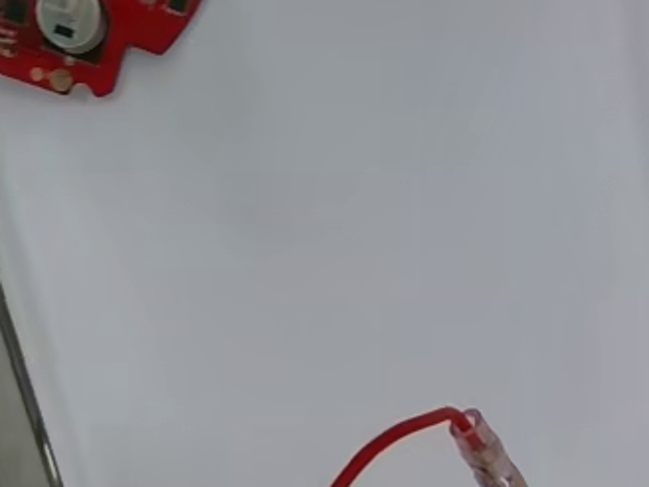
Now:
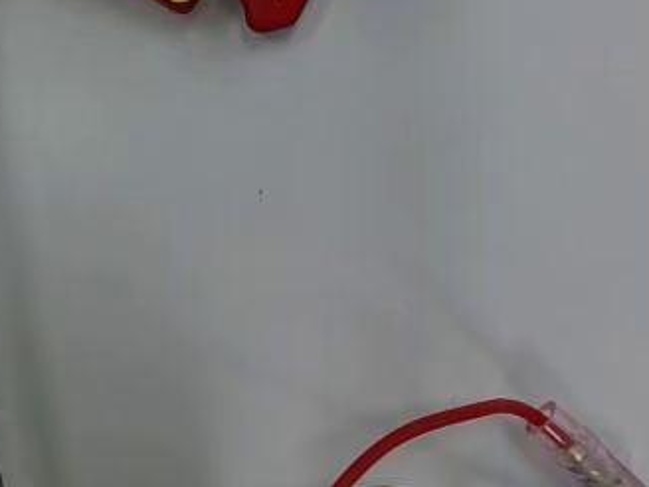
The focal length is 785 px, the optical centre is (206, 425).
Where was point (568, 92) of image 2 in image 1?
[237, 98]
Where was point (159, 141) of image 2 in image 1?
[66, 152]
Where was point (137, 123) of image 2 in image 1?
[56, 146]
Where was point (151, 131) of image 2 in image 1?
[62, 148]
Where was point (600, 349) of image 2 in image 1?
[285, 211]
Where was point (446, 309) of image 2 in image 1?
[209, 205]
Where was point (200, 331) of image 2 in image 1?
[100, 237]
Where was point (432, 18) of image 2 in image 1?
[171, 78]
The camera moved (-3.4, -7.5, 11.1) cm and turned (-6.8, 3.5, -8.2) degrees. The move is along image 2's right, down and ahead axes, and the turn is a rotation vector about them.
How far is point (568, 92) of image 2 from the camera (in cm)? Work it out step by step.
Match in image 1: (237, 98)
Lens distortion: small
Without the rotation = (237, 98) rotated by (6.8, -3.5, 8.2) degrees = (245, -11)
Disparity in x = 245 - 568 = -323 px
Pixels from centre = 245 - 206 = 39 px
Depth = (focal length * move right - pixels from centre * move ahead) / disparity = (785 * (-3.4) - 39 * 11.1) / (-323) = (-2669 - 432.9) / (-323) = -3101.9 / (-323) = 9.6 cm
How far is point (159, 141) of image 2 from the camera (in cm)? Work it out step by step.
Match in image 1: (66, 152)
Lens distortion: small
Without the rotation = (66, 152) rotated by (6.8, -3.5, 8.2) degrees = (57, 17)
Disparity in y = 17 - 141 = -124 px
Pixels from centre = 17 - 425 = -408 px
Depth = (focal length * move down - pixels from centre * move ahead) / disparity = (785 * (-7.5) - (-408) * 11.1) / (-124) = (-5887.5 - (-4528.8)) / (-124) = -1358.7 / (-124) = 11.0 cm
